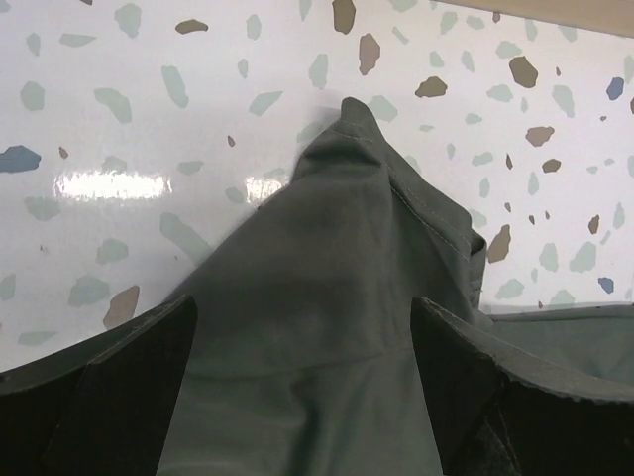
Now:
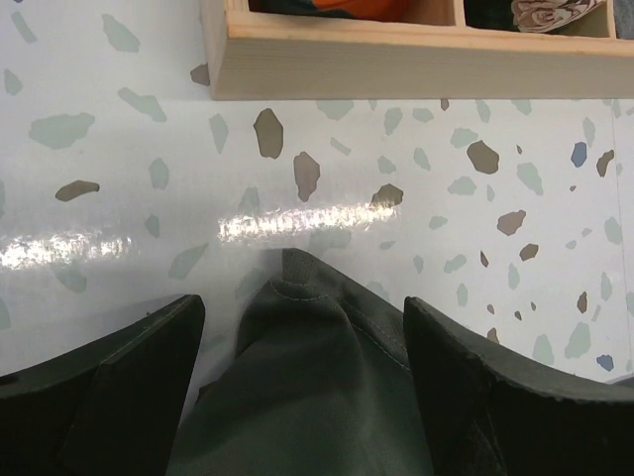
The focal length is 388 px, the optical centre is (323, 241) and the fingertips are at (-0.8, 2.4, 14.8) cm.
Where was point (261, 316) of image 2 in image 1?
[315, 154]
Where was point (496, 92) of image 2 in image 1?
[545, 15]
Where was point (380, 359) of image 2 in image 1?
[406, 216]
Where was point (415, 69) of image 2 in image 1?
out of view
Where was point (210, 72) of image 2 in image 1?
out of view
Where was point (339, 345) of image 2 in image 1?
[375, 189]
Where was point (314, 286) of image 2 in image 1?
[364, 131]
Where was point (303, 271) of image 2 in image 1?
[357, 114]
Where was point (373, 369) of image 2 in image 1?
[399, 225]
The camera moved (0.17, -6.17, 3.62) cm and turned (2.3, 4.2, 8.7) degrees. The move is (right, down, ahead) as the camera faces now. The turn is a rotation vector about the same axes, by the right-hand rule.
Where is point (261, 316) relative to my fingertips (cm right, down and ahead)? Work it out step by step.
Match in image 1: (315, 154)
Lens distortion: small
Without the rotation = (315, 154) rotated by (-2.3, -4.2, -8.7) degrees = (275, 174)
Parallax in y = 174 - 316 = -142 px
Pixels from centre = 174 - 241 = -67 px
Depth = (focal length * move down - pixels from centre * move ahead) / parallax = (388 * (-6.17) - (-67) * 3.62) / (-142) = (-2393.96 - (-242.54)) / (-142) = -2151.42 / (-142) = 15.2 cm
Right of the camera = (x - centre x) * depth / focal length = (261 - 323) * 15.2 / 388 = -2.4 cm
Down from the camera = (y - centre y) * depth / focal length = (316 - 241) * 15.2 / 388 = 2.9 cm
Offset = (right, down, depth) - fingertips = (-2.4, 2.9, 15.2) - (-0.8, 2.4, 14.8) = (-1.6, 0.5, 0.4) cm
Is that point where the fingertips would close? yes
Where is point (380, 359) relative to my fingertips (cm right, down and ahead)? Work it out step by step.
Match in image 1: (406, 216)
Lens distortion: small
Without the rotation = (406, 216) rotated by (-2.3, -4.2, -8.7) degrees = (373, 222)
Parallax in y = 222 - 359 = -137 px
Pixels from centre = 222 - 241 = -19 px
Depth = (focal length * move down - pixels from centre * move ahead) / parallax = (388 * (-6.17) - (-19) * 3.62) / (-137) = (-2393.96 - (-68.78)) / (-137) = -2325.18 / (-137) = 17.0 cm
Right of the camera = (x - centre x) * depth / focal length = (380 - 323) * 17.0 / 388 = 2.5 cm
Down from the camera = (y - centre y) * depth / focal length = (359 - 241) * 17.0 / 388 = 5.2 cm
Offset = (right, down, depth) - fingertips = (2.5, 5.2, 17.0) - (-0.8, 2.4, 14.8) = (3.3, 2.8, 2.2) cm
Is that point where the fingertips would close? no
